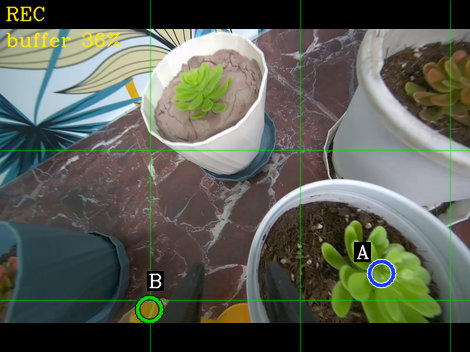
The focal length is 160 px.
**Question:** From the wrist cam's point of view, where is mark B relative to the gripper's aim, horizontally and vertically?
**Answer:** 7.3 cm left, then 7.1 cm down.

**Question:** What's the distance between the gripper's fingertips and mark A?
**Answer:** 9.1 cm.

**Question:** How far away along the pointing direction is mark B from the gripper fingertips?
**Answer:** 1.5 cm.

